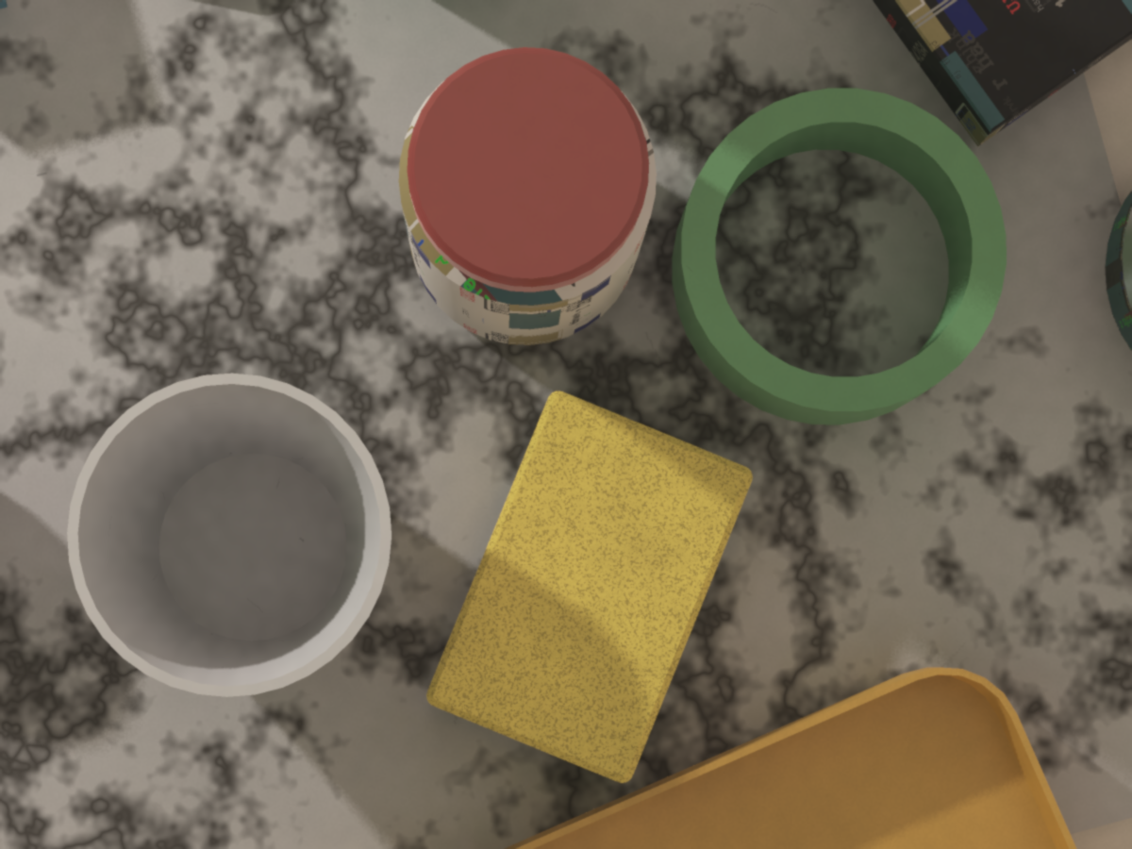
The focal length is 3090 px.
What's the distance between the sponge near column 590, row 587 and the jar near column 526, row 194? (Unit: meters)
Roughly 0.139 metres in a straight line.
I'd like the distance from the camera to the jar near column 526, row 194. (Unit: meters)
About 0.830 metres from the camera.
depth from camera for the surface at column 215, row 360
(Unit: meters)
Maybe 0.952 metres.
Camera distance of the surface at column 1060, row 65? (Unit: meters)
Maybe 0.938 metres.
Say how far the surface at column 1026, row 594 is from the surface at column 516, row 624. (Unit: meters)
Straight line: 0.162 metres.
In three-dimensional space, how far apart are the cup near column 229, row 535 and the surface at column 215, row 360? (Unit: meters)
~0.054 metres
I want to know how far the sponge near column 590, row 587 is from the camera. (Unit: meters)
The depth is 0.913 metres.
